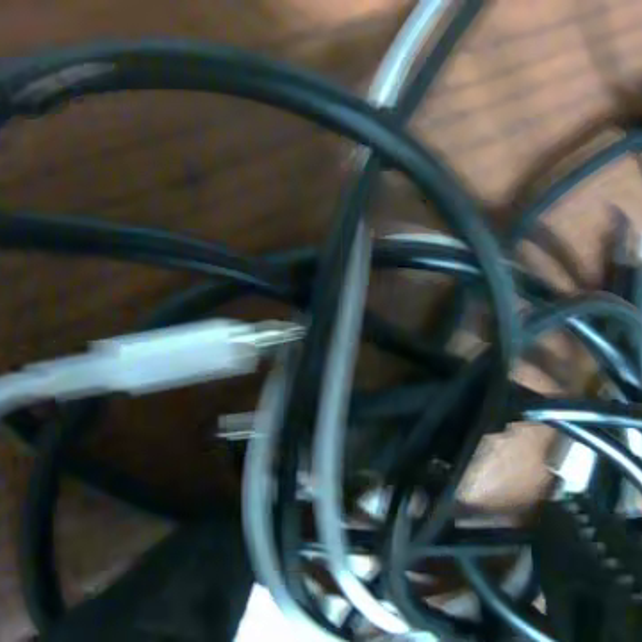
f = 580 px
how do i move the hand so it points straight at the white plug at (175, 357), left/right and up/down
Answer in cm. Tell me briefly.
You'd go 3.2 centimetres to the left and 3.0 centimetres up.

